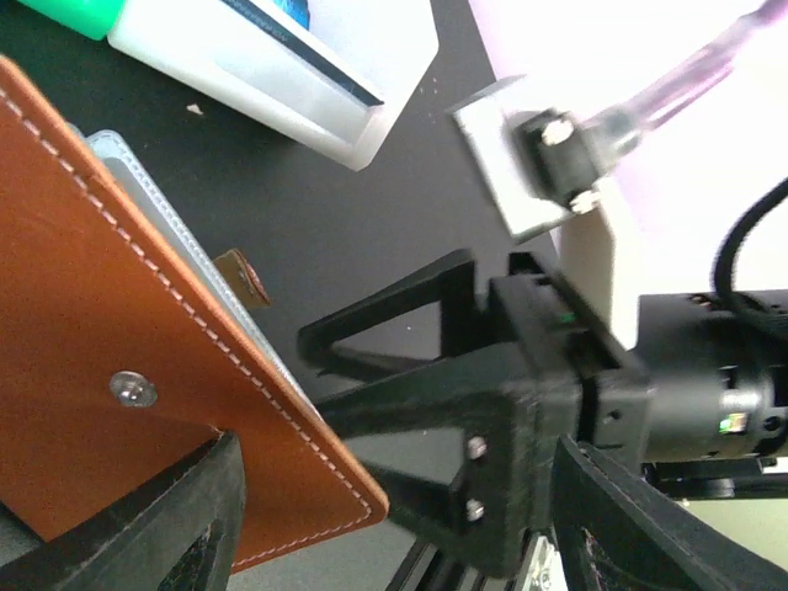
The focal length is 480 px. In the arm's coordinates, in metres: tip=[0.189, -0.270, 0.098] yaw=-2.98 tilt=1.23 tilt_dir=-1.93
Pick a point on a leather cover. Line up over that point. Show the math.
Leather cover: pixel (100, 301)
Going straight down, the gripper lands at: (149, 497)
Gap right in the image ≈ -0.053 m
Gap up in the image ≈ 0.021 m
Image right, in the arm's axes = (cos(yaw), sin(yaw)) = (cos(-2.98), sin(-2.98)) = (-0.987, -0.161)
Image up, in the arm's axes = (-sin(yaw), cos(yaw)) = (0.161, -0.987)
Move = gap right * image right + gap up * image up = -0.053 * (-0.987, -0.161) + 0.021 * (0.161, -0.987) = (0.056, -0.012) m
Target = tip + move = (0.189, -0.270) + (0.056, -0.012) = (0.245, -0.282) m
Distance to move = sqrt(0.056^2 + (-0.012)^2) = 0.057 m
Already lined up (within 0.02 m)? 0.057 >= 0.02, so no
